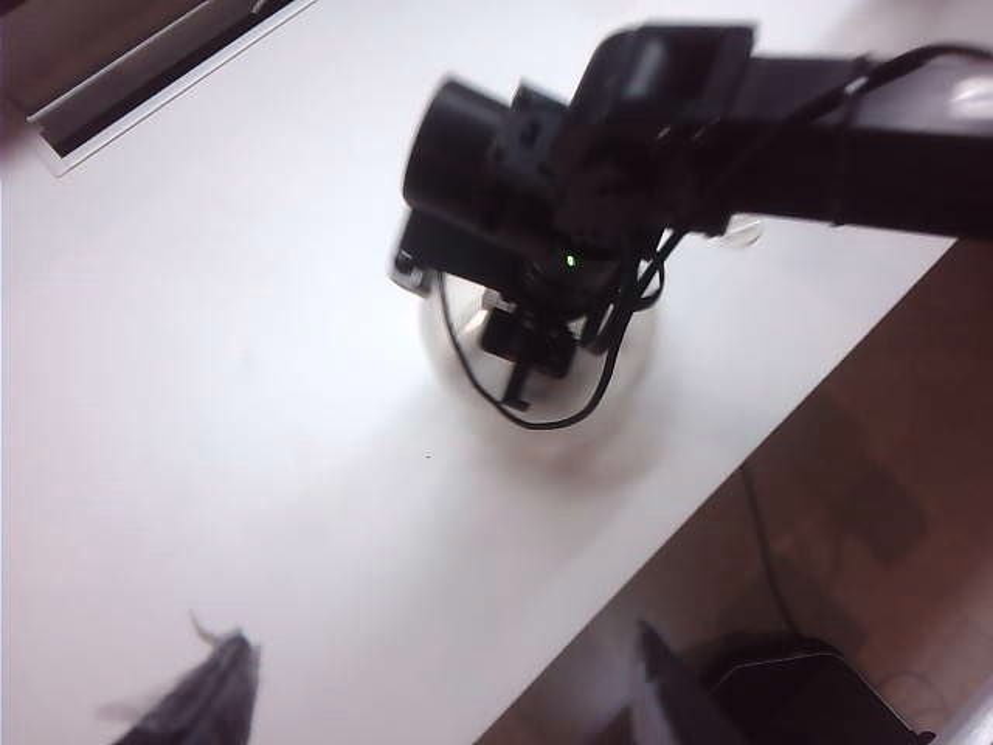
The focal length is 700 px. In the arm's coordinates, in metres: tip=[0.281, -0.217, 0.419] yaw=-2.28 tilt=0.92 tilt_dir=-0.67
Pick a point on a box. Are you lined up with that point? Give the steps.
Box: pixel (636, 365)
Where the gripper would land, going straight down: (515, 678)
Offset right in the picture ≈ 0.086 m
Offset up in the picture ≈ 0.215 m
Picture right, in the arm's axes = (cos(yaw), sin(yaw)) = (cos(-2.28), sin(-2.28)) = (-0.651, -0.759)
Picture up, in the arm's axes = (-sin(yaw), cos(yaw)) = (0.759, -0.651)
Move = offset right × picture right + offset up × picture up = 0.086 × (-0.651, -0.759) + 0.215 × (0.759, -0.651) = (0.107, -0.205) m
New position = tip + move = (0.281, -0.217) + (0.107, -0.205) = (0.388, -0.422) m
Length of the move = √(0.107² + (-0.205)²) = 0.231 m
Lined up (within 0.02 m)? 0.231 ≥ 0.02, so no
